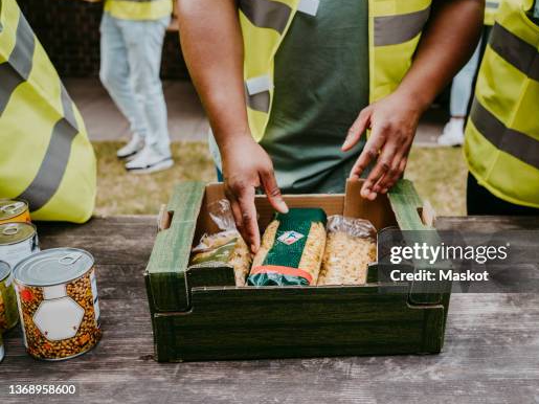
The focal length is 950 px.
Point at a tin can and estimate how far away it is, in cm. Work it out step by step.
Position in the image: (58, 304)
Endpoints: (54, 249), (62, 359)
Size in the image = √((62 - 54)² + (359 - 249)²) = 110 px
Physical size ≈ 13.7 cm
Depth = focal length × physical size / size in the image = 950 × 13.7 / 110 = 118.3 cm
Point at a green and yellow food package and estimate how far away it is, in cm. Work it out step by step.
Position in the image: (291, 249)
Endpoints: (264, 285), (320, 208)
Size in the image = √((320 - 264)² + (285 - 208)²) = 95 px
Physical size ≈ 12.5 cm
Depth = focal length × physical size / size in the image = 950 × 12.5 / 95 = 125.0 cm
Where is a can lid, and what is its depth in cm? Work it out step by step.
Position in the image: (52, 267)
Endpoints: (14, 275), (92, 259)
Size in the image = √((92 - 14)² + (275 - 259)²) = 80 px
Physical size ≈ 10.1 cm
Depth = focal length × physical size / size in the image = 950 × 10.1 / 80 = 119.9 cm
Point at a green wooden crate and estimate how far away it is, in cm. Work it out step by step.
Position in the image: (276, 310)
Endpoints: (147, 285), (448, 301)
Size in the image = √((448 - 147)² + (301 - 285)²) = 301 px
Physical size ≈ 38.2 cm
Depth = focal length × physical size / size in the image = 950 × 38.2 / 301 = 120.6 cm
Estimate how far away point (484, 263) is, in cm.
147.9
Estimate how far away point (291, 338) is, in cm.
121.4
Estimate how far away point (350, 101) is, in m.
1.538
